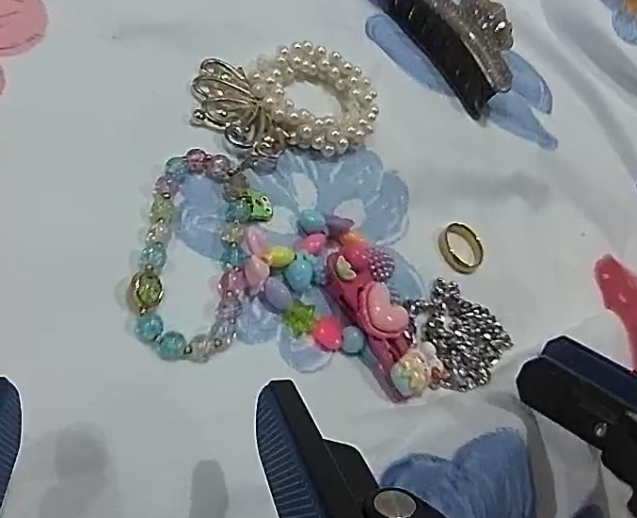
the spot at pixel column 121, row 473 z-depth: 15 centimeters.
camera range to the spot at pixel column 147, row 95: 21 centimeters.
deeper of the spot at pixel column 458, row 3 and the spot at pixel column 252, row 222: The spot at pixel column 458, row 3.
